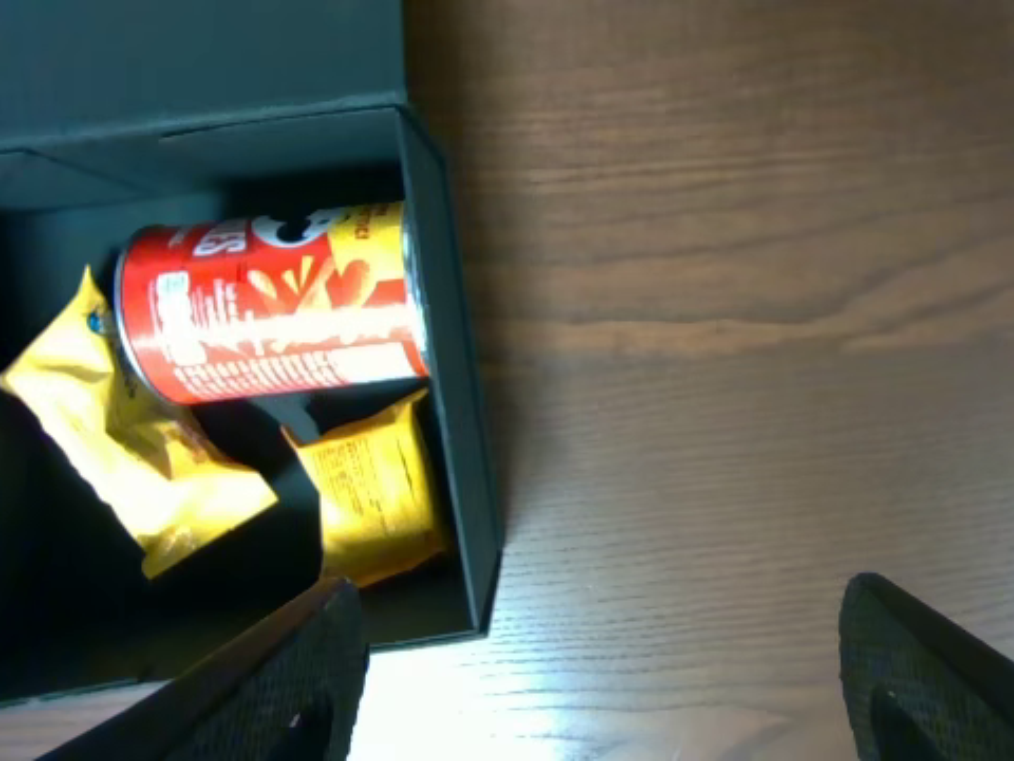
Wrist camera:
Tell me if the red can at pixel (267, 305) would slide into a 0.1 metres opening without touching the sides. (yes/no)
Yes.

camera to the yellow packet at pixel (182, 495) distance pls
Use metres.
About 0.265 metres.

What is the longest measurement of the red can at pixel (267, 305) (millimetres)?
About 99 millimetres.

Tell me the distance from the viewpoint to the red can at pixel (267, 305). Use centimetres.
About 22.9 centimetres.

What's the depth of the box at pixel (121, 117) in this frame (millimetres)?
About 213 millimetres.

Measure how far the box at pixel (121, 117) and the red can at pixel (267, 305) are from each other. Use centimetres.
About 7.1 centimetres.

